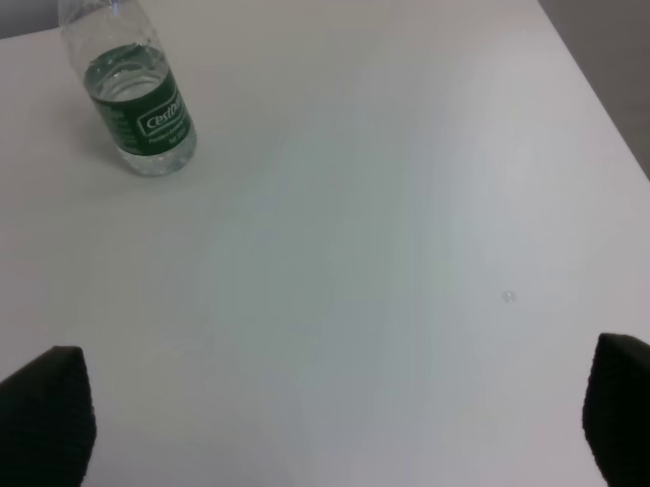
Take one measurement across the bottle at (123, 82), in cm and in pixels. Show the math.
Real size ≈ 5.8 cm
Edge pixels: (89, 97), (169, 64)
Apparent size = √((169 − 89)² + (97 − 64)²) = 87 px
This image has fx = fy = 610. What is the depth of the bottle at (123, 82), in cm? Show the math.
Depth = focal length × real size / apparent size = 610 × 5.8 / 87 = 40.7 cm
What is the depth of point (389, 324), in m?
0.39
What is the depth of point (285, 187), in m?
0.46
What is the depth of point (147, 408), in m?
0.37
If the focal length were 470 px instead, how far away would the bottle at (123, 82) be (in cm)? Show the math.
Depth = focal length × real size / apparent size = 470 × 5.8 / 87 = 31.3 cm
